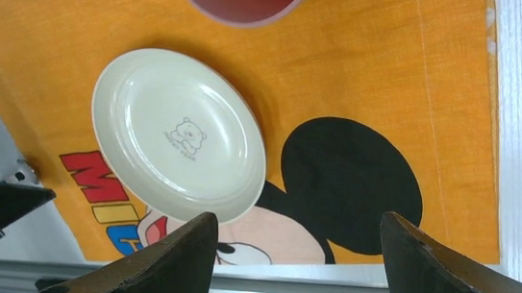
Keeping the camera still, which direction would the plate @ (178, 134) have to move to be centred left-to-right in the image? Answer left or right.
=> Right
Does the plate @ (178, 134) measure narrower than 3 inches? Write 1 for yes and 0 for no.
=> 0
